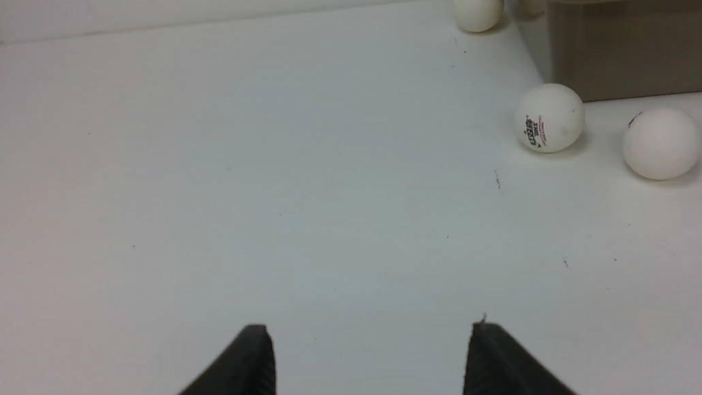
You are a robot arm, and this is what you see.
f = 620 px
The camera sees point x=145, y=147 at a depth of 40.4 centimeters.
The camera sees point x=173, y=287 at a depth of 30.8 centimeters.
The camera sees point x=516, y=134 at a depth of 37.9 centimeters.
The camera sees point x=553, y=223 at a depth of 32.0 centimeters.
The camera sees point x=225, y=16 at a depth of 55.6 centimeters.
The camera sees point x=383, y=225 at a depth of 33.0 centimeters.
